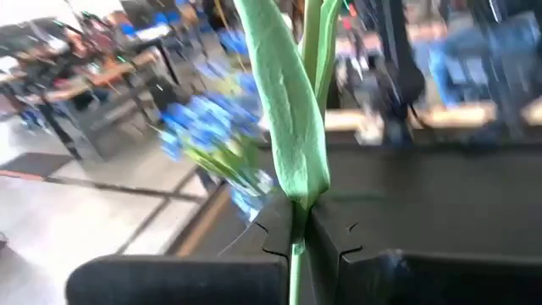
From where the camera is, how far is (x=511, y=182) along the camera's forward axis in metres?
0.455

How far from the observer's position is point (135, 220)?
2.200 m

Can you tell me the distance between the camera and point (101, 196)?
2.654 metres

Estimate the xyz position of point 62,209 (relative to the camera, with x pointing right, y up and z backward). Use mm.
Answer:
(-2055, -534, -2650)

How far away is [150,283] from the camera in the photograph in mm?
34

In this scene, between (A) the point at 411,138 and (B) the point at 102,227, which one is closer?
(A) the point at 411,138

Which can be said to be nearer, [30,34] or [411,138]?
[411,138]

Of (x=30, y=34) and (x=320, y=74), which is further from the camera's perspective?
(x=30, y=34)

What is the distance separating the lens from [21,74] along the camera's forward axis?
340.3cm

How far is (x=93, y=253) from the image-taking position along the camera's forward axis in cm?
200.0

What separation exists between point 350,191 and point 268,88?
48.7 cm

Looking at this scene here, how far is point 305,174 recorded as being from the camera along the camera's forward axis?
92 millimetres

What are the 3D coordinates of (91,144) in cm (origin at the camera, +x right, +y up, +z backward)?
(-225.9, 13.1, -339.9)

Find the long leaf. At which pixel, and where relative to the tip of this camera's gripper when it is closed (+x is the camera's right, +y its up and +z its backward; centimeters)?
(288,127), offset (-0.5, 2.8, 2.0)

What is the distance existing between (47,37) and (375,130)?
4.836 m

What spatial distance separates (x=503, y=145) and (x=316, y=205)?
60.8cm

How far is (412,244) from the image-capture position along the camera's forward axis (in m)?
0.411

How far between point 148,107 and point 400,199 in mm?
4181
